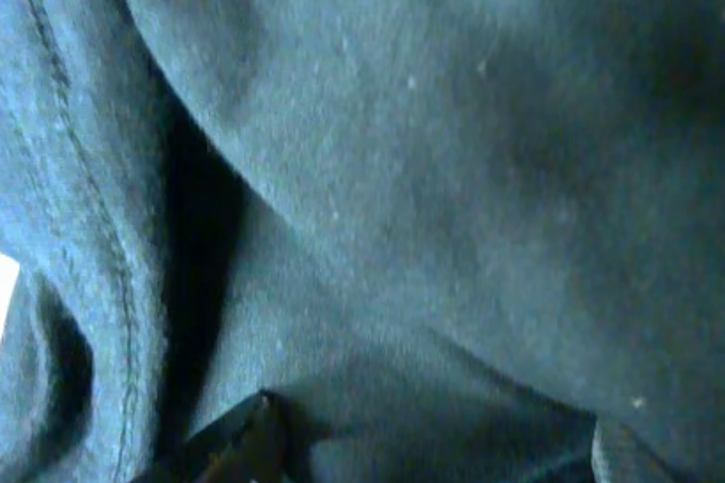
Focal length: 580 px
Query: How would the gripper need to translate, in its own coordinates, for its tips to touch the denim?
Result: 0.013 metres to the right, 0.041 metres up, 0.002 metres forward
